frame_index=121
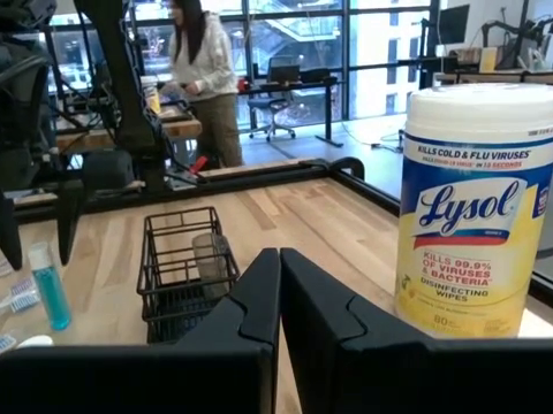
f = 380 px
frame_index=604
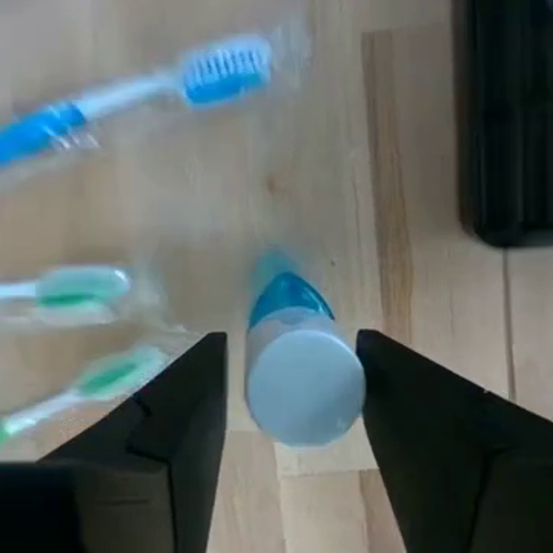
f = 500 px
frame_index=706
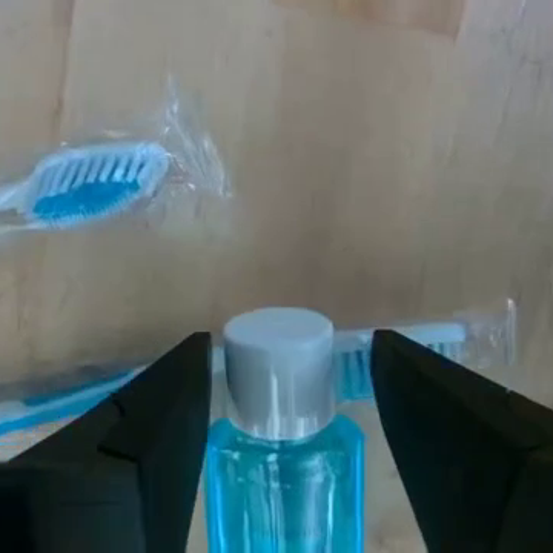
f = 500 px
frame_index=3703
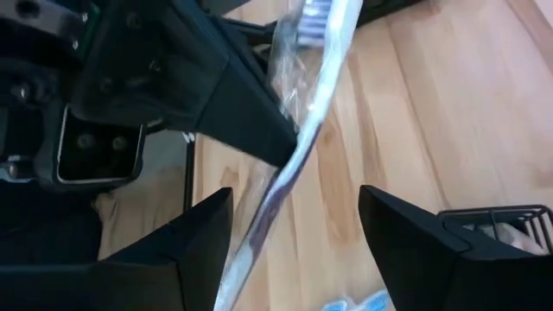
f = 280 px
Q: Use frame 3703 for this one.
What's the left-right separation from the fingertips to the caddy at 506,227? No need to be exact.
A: 21 cm to the right
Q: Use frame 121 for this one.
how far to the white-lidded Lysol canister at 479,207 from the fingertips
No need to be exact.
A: 23 cm
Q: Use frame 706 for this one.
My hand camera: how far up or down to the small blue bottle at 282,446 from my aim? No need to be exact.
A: 1 cm down
